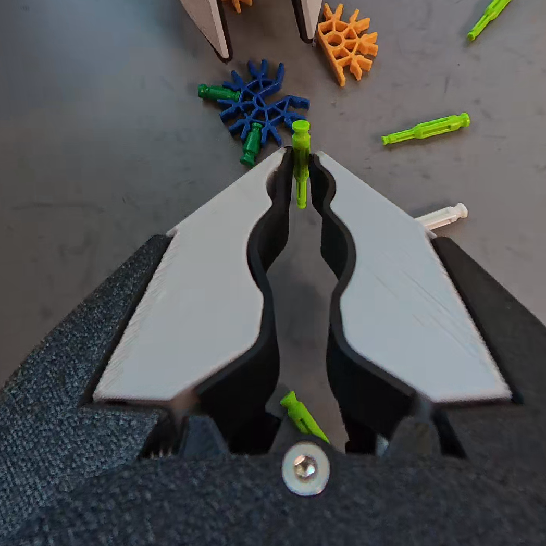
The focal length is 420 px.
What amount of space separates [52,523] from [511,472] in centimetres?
5.6

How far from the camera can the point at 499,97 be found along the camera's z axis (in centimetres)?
16.3

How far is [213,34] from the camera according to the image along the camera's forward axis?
14.7cm

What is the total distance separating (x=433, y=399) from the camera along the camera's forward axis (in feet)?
0.217

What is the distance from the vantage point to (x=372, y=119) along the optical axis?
16.7cm

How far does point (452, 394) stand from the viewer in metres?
0.067

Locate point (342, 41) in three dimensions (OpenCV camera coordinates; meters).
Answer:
(0.030, -0.100, 0.164)

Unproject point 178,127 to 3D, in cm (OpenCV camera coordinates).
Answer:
(-3.9, -6.2, 17.3)

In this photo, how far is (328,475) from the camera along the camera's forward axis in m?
0.057

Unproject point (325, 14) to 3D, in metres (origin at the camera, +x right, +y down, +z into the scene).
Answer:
(0.023, -0.114, 0.166)

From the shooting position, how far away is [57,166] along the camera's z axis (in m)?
0.175

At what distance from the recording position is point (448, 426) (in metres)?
0.063

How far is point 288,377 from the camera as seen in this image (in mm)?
163
